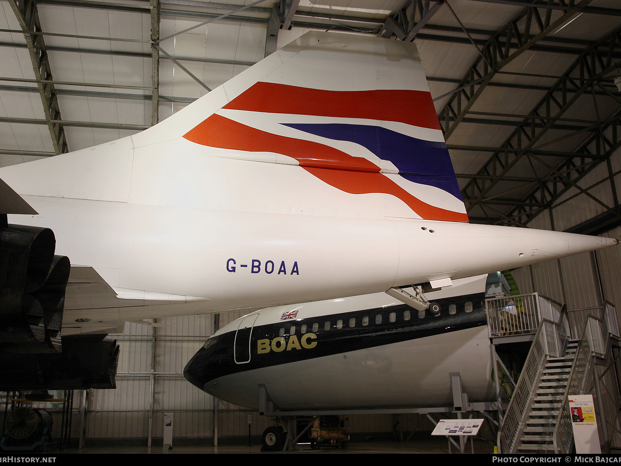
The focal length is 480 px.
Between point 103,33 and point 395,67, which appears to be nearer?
point 395,67

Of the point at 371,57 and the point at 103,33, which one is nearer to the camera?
the point at 371,57

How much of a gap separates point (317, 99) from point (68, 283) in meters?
3.48

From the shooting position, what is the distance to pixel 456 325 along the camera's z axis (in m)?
10.9

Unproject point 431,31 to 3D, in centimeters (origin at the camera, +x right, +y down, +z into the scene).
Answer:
(341, -567, 1349)

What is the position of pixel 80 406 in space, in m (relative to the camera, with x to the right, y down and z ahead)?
(-9.54, 7.20, 19.85)

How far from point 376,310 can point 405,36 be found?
6.96 m

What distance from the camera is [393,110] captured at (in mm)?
6218

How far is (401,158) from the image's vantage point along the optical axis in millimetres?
5984

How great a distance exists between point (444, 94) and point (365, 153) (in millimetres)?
9569

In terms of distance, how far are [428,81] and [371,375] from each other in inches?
361

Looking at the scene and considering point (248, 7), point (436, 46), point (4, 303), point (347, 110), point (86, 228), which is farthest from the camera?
point (436, 46)

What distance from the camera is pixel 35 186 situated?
505cm

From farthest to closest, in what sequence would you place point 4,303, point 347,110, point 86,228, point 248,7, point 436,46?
1. point 436,46
2. point 248,7
3. point 347,110
4. point 86,228
5. point 4,303

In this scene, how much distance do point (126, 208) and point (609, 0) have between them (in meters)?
14.5

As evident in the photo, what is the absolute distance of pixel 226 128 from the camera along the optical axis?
556cm

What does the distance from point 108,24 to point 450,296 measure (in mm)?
11108

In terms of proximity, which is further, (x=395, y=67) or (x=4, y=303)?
(x=395, y=67)

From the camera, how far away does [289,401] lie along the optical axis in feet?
43.9

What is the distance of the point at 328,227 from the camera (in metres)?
5.28

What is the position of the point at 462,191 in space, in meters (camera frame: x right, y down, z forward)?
(6.97, -1.89, 21.91)

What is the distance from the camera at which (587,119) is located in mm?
18530

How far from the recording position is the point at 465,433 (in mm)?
7327
